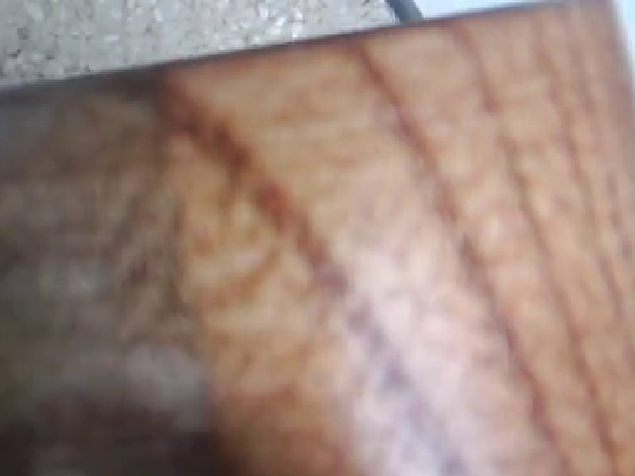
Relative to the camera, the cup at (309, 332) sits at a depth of 6.1 centimeters.
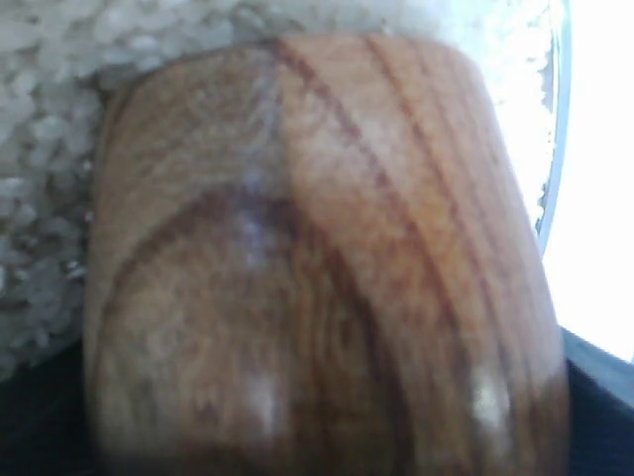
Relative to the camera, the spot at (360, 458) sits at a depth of 6.1 centimeters.
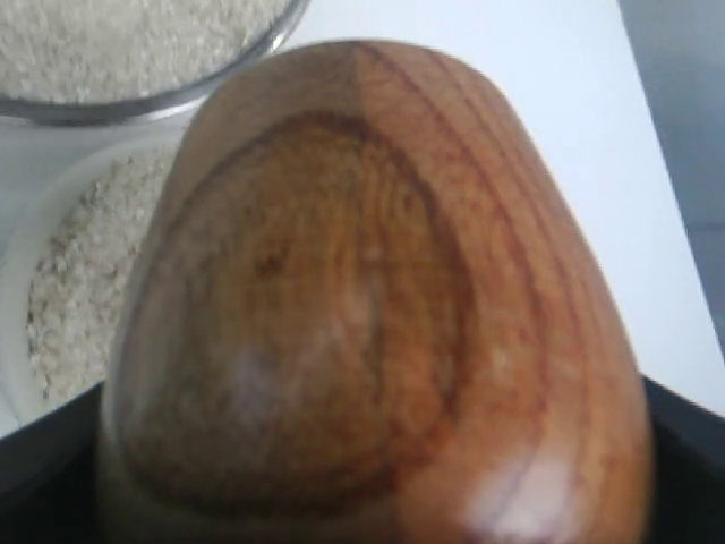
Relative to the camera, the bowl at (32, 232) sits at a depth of 18.0 centimeters.
